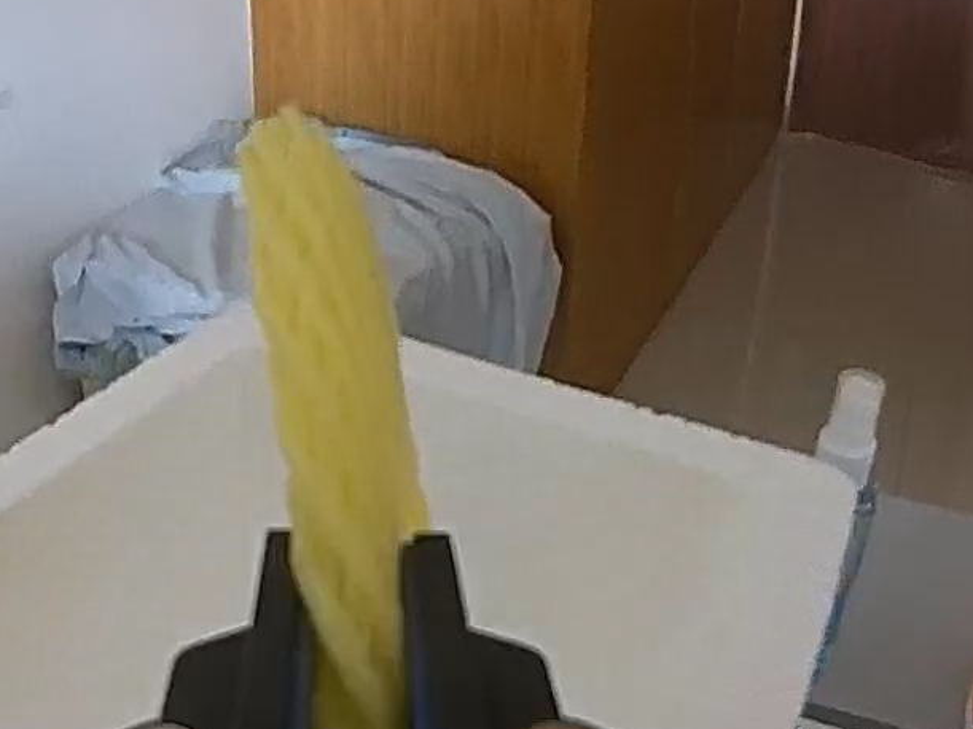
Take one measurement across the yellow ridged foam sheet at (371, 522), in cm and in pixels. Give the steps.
True size ≈ 1.5 cm
Opposite edges: (291, 530), (426, 518)
Apparent size = √((426 − 291)² + (530 − 518)²) = 136 px
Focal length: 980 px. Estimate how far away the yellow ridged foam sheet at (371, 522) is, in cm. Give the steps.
Distance from the camera = focal length × true size / apparent size = 980 × 1.5 / 136 = 10.8 cm
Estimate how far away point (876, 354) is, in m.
2.025
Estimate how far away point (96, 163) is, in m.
1.379
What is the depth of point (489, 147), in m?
1.468
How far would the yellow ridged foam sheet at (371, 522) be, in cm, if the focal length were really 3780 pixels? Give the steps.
Distance from the camera = focal length × true size / apparent size = 3780 × 1.5 / 136 = 41.7 cm
